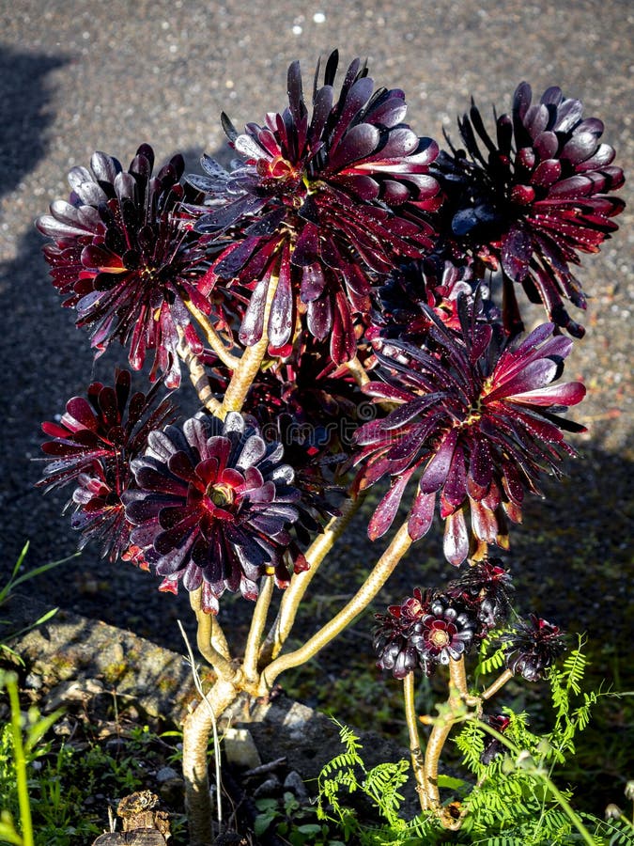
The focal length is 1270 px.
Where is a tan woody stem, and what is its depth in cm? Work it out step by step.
Position in the image: (305, 580)
Endpoints: (260, 663), (360, 495)
Apparent span = √((360 - 260)² + (663 - 495)²) = 196 px
True span ≈ 13.9 cm
Distance = focal length · true span / apparent span = 1270 · 13.9 / 196 = 90.1 cm
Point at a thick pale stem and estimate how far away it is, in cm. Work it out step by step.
Position in the image: (345, 613)
Endpoints: (260, 694), (410, 540)
Apparent span = √((410 - 260)² + (694 - 540)²) = 215 px
True span ≈ 14.7 cm
Distance = focal length · true span / apparent span = 1270 · 14.7 / 215 = 86.8 cm
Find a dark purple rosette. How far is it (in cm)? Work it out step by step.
Position in the image: (318, 206)
Endpoints: (251, 344), (372, 82)
Apparent span = √((372 - 251)² + (344 - 82)²) = 289 px
True span ≈ 16.7 cm
Distance = focal length · true span / apparent span = 1270 · 16.7 / 289 = 73.4 cm
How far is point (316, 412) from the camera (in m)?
0.85
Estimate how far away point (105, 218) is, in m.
0.79
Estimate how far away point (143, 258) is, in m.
0.79
